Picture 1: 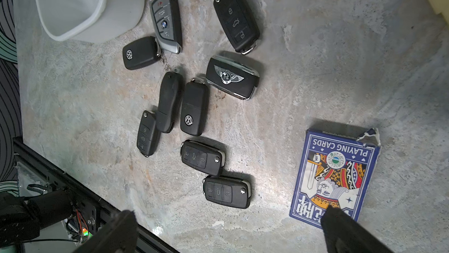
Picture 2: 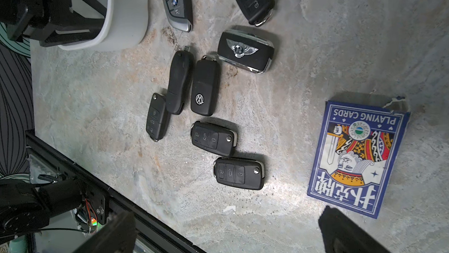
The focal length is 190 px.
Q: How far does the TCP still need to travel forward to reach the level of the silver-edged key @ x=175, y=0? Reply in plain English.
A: The fingertips would draw level with the silver-edged key @ x=175, y=0 after a forward move of 23.1 cm.
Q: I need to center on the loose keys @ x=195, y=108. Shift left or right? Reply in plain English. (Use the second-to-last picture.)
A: Measured against the claw, the loose keys @ x=195, y=108 lie left.
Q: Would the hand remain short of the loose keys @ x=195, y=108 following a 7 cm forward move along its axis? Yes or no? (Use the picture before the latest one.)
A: yes
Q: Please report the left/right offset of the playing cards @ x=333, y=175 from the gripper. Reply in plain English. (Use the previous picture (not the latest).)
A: Measured sideways from the fingers, the position of the playing cards @ x=333, y=175 is 9.9 cm to the right.
